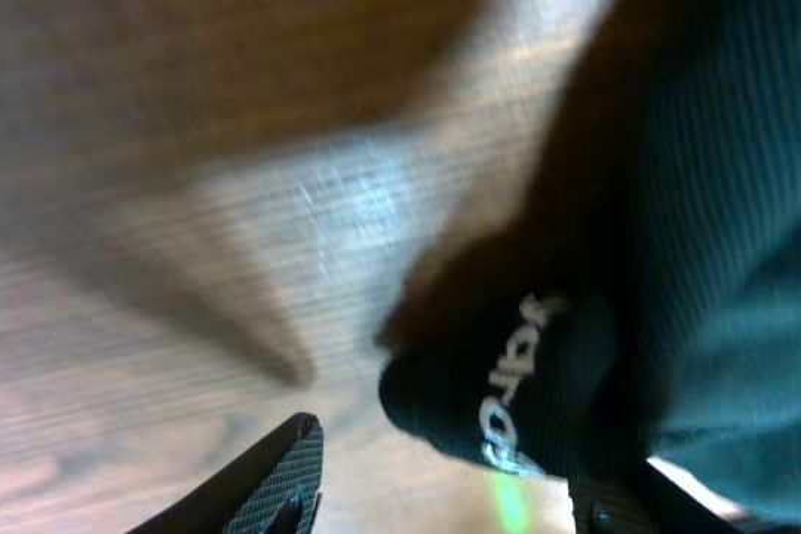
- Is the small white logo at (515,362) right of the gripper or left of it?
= right
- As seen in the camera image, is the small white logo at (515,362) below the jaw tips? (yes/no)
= No
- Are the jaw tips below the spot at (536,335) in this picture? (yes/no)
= Yes
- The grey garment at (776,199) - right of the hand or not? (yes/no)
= Yes
